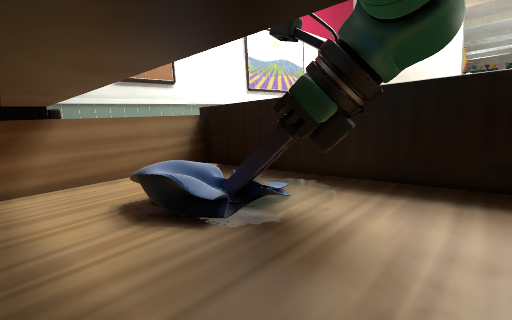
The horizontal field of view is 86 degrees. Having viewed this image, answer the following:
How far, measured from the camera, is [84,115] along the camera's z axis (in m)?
2.091

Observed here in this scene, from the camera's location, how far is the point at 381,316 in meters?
0.125

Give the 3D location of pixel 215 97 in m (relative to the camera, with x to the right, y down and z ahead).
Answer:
(-0.441, -0.681, 2.991)

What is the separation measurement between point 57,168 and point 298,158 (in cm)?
38.1

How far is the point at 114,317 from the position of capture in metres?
0.134

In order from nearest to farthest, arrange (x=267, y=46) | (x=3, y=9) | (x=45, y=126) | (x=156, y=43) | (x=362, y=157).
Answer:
(x=3, y=9) → (x=156, y=43) → (x=362, y=157) → (x=45, y=126) → (x=267, y=46)

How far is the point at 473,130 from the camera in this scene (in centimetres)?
29.8

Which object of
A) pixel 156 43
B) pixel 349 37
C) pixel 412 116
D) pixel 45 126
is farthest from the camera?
pixel 45 126

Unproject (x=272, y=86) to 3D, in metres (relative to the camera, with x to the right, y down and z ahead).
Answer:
(0.217, -0.967, 3.613)

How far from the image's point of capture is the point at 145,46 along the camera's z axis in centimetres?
13.8

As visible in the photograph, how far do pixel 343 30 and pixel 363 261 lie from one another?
0.181 metres

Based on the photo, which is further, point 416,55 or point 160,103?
point 160,103

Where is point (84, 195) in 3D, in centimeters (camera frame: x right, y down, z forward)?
(-24.2, 5.0, 38.7)

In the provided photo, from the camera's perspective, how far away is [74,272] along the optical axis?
0.587 ft

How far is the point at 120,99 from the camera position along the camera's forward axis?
225.7 centimetres

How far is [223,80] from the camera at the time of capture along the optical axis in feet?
10.034

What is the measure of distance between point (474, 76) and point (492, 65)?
19.148m

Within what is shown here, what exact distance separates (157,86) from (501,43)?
16.820 m

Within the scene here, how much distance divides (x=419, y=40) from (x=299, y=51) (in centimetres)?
411.4

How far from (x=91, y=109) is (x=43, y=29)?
2.365 metres

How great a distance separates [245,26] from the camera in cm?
11.7

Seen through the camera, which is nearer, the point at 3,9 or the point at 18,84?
the point at 3,9
